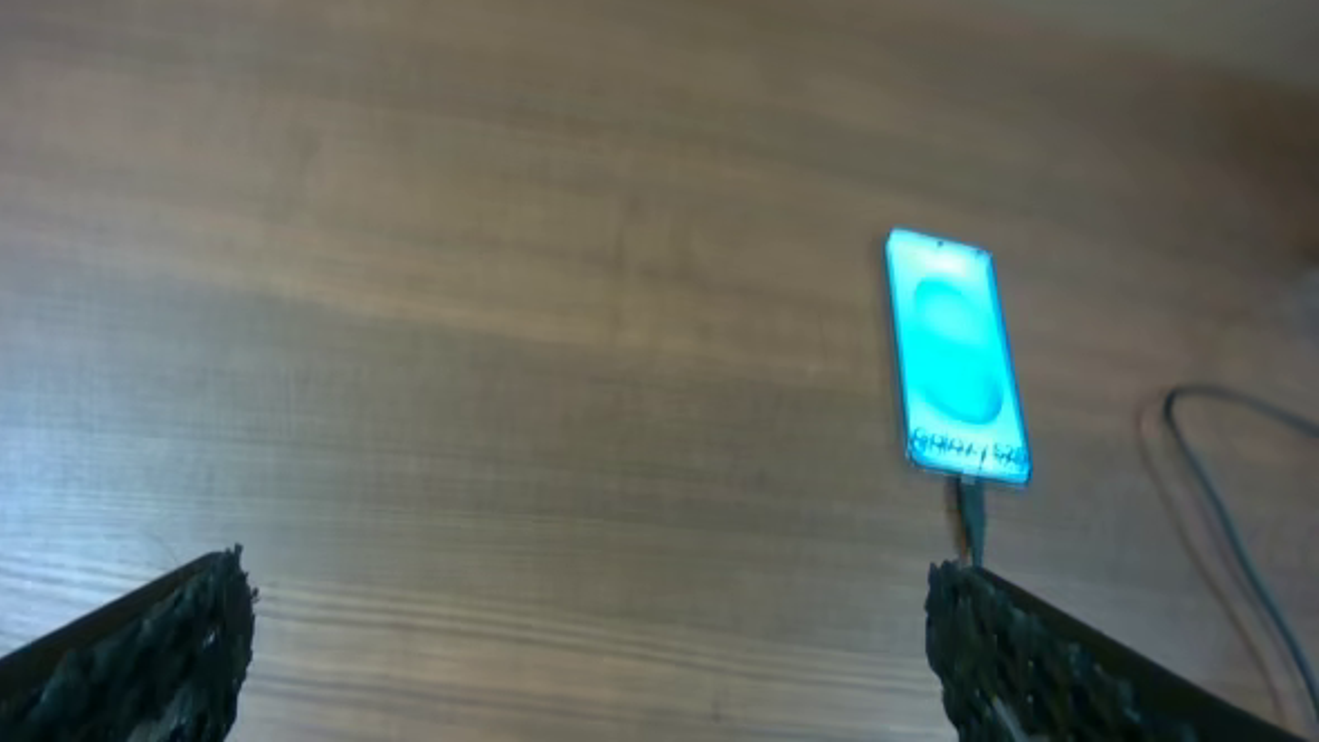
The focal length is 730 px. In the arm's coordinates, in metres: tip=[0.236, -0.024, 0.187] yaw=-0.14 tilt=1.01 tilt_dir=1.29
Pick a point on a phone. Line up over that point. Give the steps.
Phone: at (964, 421)
Spot straight below the gripper: (482, 708)
Error right in the picture: about 0.234 m
Error up in the picture: about 0.137 m
Picture right, in the arm's axes = (cos(yaw), sin(yaw)) = (cos(-0.14), sin(-0.14)) = (0.990, -0.140)
Picture up, in the arm's axes = (-sin(yaw), cos(yaw)) = (0.140, 0.990)
Move = error right * picture right + error up * picture up = 0.234 * (0.990, -0.140) + 0.137 * (0.140, 0.990) = (0.251, 0.103) m
New position = tip + move = (0.236, -0.024) + (0.251, 0.103) = (0.487, 0.079) m
Distance to move = sqrt(0.251^2 + 0.103^2) = 0.271 m
Already lined up (within 0.02 m)? 0.271 >= 0.02, so no
